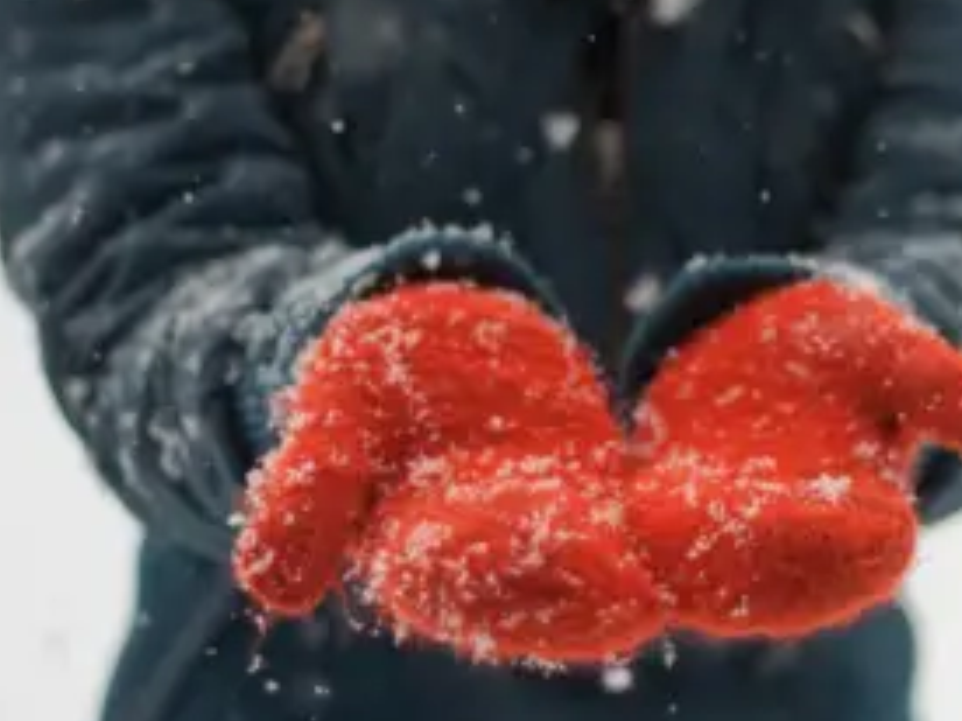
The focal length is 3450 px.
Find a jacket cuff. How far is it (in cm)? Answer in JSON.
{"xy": [358, 285], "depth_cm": 118.0}
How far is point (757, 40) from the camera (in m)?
1.364
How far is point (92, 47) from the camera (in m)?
1.301
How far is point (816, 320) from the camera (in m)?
1.187
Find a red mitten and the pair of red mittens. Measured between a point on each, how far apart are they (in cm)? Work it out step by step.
Red mitten: at (453, 484), depth ≈ 111.3 cm
Pair of red mittens: at (599, 512), depth ≈ 110.0 cm
Gap across the image ≈ 4.8 cm
Depth gap = 111.3 - 110.0 = 1.3 cm
Total distance = sqrt(gap across the image^2 + depth gap^2) = sqrt(4.8^2 + 1.3^2) = 5.0 cm
